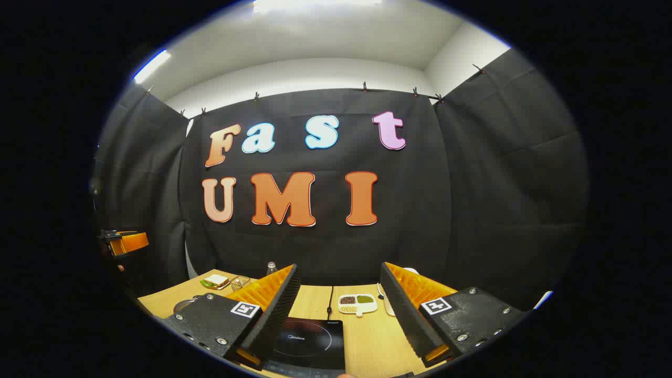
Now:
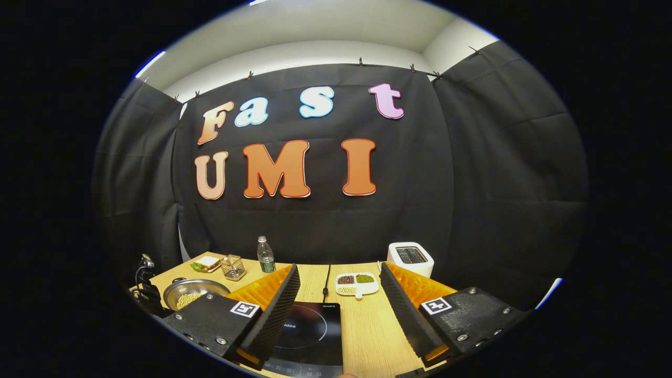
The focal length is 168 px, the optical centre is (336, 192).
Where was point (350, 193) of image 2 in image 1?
[353, 224]
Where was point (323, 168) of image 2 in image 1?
[327, 200]
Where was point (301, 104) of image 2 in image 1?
[307, 133]
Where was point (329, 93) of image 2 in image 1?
[334, 122]
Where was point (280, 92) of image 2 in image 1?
[286, 119]
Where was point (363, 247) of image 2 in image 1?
[363, 272]
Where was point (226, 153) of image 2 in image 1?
[233, 179]
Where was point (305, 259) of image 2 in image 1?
[311, 282]
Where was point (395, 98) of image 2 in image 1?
[397, 128]
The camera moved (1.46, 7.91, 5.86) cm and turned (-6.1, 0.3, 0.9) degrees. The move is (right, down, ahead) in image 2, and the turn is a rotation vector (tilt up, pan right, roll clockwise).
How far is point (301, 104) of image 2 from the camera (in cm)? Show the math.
In image 1: (307, 133)
Lens distortion: too large to triangulate
Estimated depth ≈ 77.5 cm
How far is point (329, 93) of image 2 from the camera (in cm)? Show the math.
In image 1: (334, 122)
Lens distortion: too large to triangulate
Estimated depth ≈ 78.0 cm
